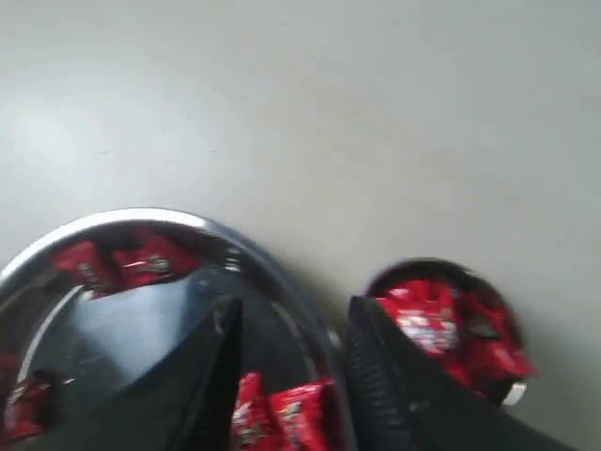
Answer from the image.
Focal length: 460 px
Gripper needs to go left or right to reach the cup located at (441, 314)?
right
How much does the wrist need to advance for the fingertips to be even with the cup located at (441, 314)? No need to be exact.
around 2 inches
